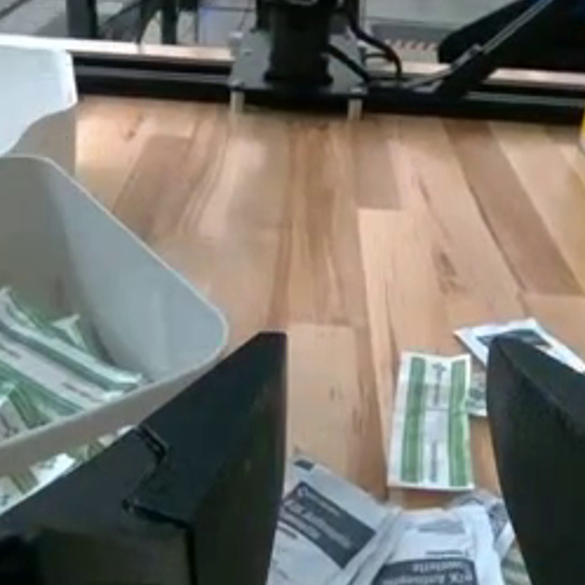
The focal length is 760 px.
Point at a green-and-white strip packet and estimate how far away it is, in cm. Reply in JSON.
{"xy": [431, 464], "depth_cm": 32.3}
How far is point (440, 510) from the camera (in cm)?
30.0
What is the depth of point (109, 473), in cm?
6.6
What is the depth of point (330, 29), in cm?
69.2
